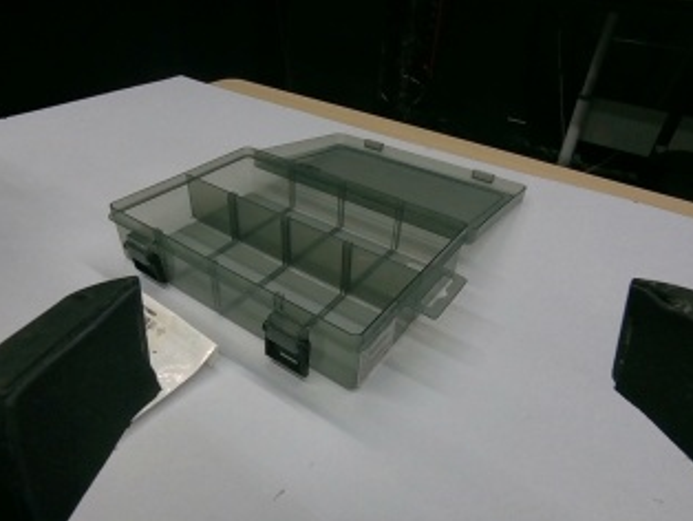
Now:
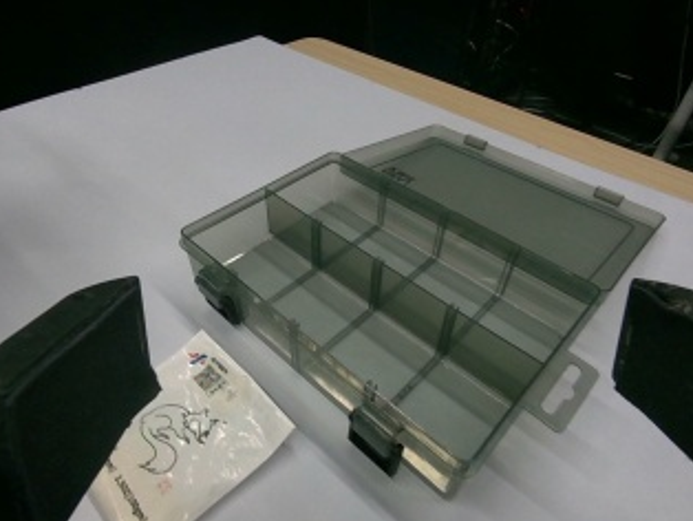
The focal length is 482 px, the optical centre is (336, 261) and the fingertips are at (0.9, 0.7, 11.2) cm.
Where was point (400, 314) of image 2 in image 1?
[310, 267]
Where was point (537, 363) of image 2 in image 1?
[415, 272]
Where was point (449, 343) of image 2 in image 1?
[349, 282]
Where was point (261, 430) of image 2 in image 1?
[188, 353]
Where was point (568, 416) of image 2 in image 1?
[441, 308]
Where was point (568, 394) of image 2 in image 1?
[441, 293]
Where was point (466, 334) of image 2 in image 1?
[366, 278]
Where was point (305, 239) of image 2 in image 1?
[225, 219]
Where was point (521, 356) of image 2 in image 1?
[403, 270]
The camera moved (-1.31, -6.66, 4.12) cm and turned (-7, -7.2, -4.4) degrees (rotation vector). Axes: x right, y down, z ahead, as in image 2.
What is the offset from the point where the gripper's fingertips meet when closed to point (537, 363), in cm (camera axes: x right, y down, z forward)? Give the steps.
Same point in image 1: (415, 272)
Lens distortion: small
With the camera's turn undone = (415, 272) rotated by (7, 7.2, 4.4) degrees = (480, 221)
Disparity in y = 221 − 363 = -142 px
Pixels from centre = 221 − 261 = -40 px
Depth = (focal length × move down − pixels from centre × move ahead) / disparity = (482 × (-6.66) − (-40) × 4.12) / (-142) = (-3210.12 − (-164.8)) / (-142) = -3045.32 / (-142) = 21.4 cm
Right of the camera = (x − centre x) × depth / focal length = (537 − 336) × 21.4 / 482 = 8.9 cm
Down from the camera = (y − centre y) × depth / focal length = (363 − 261) × 21.4 / 482 = 4.5 cm
Offset = (right, down, depth) − fingertips = (8.9, 4.5, 21.4) − (0.9, 0.7, 11.2) = (8.0, 3.8, 10.2) cm
Between the fingers? no
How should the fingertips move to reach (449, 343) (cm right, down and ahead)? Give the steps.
Same point in image 1: (349, 282)
Lens distortion: small
With the camera's turn undone = (349, 282) rotated by (7, 7.2, 4.4) degrees = (411, 226)
Disparity in y = 226 − 343 = -117 px
Pixels from centre = 226 − 261 = -35 px
Depth = (focal length × move down − pixels from centre × move ahead) / disparity = (482 × (-6.66) − (-35) × 4.12) / (-117) = (-3210.12 − (-144.2)) / (-117) = -3065.92 / (-117) = 26.2 cm
Right of the camera = (x − centre x) × depth / focal length = (449 − 336) × 26.2 / 482 = 6.1 cm
Down from the camera = (y − centre y) × depth / focal length = (343 − 261) × 26.2 / 482 = 4.5 cm
Offset = (right, down, depth) − fingertips = (6.1, 4.5, 26.2) − (0.9, 0.7, 11.2) = (5.2, 3.8, 15.0) cm
Between the fingers? no
